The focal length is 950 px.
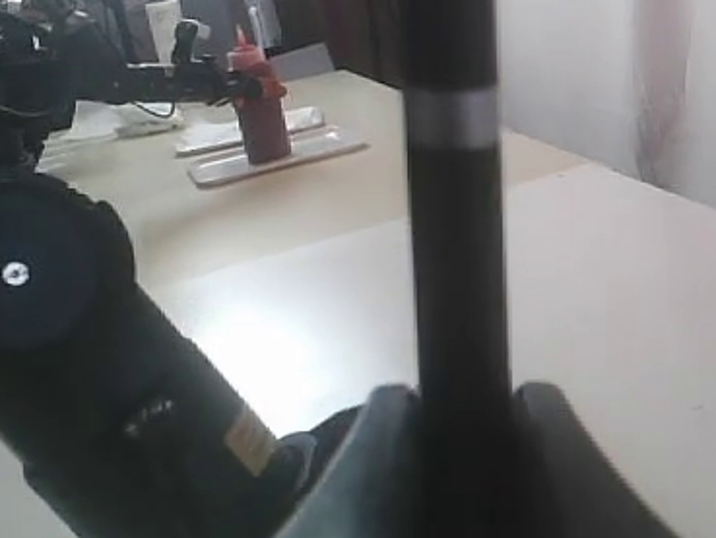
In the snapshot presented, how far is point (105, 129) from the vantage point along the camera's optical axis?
6.988ft

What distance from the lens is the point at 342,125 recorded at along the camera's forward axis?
1.727 metres

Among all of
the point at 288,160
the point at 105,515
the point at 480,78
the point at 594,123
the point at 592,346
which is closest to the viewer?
the point at 480,78

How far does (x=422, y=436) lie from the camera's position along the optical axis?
105mm

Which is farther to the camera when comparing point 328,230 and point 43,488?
point 328,230

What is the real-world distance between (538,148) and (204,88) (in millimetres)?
535

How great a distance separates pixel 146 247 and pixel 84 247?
0.936 m

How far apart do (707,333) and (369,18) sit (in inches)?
84.60

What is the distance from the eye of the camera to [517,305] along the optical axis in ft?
2.449

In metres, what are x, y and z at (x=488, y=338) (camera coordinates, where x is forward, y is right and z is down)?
(0.098, 0.013, 0.007)

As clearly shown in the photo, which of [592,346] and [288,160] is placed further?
[288,160]

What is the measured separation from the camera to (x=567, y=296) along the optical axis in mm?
741

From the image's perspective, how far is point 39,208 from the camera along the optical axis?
0.848ft

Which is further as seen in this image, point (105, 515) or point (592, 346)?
point (592, 346)

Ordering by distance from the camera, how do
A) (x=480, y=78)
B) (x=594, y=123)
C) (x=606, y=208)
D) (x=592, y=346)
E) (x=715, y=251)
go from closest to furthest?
(x=480, y=78) → (x=592, y=346) → (x=715, y=251) → (x=606, y=208) → (x=594, y=123)

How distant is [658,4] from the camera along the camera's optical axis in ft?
3.493

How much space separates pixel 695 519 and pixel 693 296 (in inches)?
10.61

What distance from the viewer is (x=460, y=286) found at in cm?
9.6

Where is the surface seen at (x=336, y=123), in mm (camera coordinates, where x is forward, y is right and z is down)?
(1766, -40, -270)

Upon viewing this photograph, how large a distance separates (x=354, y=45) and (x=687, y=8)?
1842mm

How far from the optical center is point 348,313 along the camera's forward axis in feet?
2.668

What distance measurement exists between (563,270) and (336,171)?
24.48 inches

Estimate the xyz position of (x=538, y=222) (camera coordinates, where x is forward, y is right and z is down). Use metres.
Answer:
(0.940, 0.180, -0.046)
